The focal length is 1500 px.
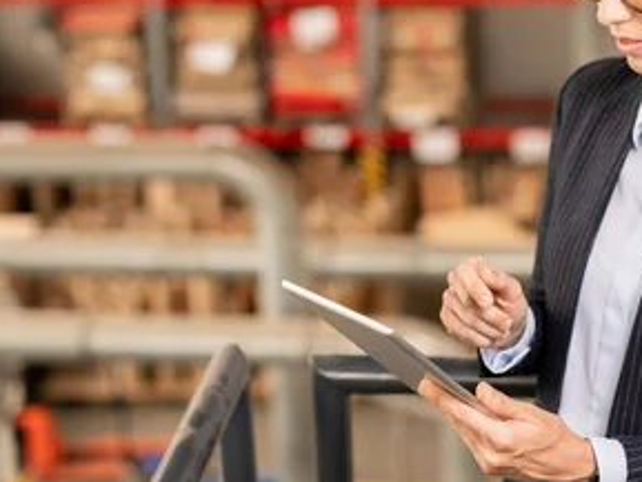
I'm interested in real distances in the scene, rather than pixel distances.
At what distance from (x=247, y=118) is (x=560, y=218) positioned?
210 inches

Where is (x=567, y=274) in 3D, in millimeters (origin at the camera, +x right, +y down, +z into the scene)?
(272, 37, 1644)

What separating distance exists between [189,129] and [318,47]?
72cm

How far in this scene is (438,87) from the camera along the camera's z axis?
6.78 metres

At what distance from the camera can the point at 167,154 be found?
12.6 ft

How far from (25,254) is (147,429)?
11.2 ft

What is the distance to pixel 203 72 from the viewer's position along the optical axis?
22.7 feet

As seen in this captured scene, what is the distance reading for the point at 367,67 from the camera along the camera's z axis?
6.89 metres

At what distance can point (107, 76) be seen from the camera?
703cm

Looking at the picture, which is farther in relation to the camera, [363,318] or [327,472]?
[327,472]

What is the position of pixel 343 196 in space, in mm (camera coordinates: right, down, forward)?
(103, -206, 6952)

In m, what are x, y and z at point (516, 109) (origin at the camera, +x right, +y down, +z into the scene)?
(1.00, -0.67, 7.61)

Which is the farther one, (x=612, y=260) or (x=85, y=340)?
(x=85, y=340)

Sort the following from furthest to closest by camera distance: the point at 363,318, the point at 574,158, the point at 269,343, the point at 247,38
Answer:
the point at 247,38 → the point at 269,343 → the point at 574,158 → the point at 363,318

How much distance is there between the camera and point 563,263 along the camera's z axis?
1.65 meters

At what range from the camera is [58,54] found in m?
8.04

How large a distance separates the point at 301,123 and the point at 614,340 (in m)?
5.53

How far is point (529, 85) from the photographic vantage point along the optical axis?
773 cm

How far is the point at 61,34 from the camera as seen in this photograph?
23.4 feet

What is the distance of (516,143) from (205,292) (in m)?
1.58

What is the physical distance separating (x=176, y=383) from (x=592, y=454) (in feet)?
18.9

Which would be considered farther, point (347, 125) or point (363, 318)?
point (347, 125)

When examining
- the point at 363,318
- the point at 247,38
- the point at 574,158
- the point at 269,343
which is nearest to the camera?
the point at 363,318
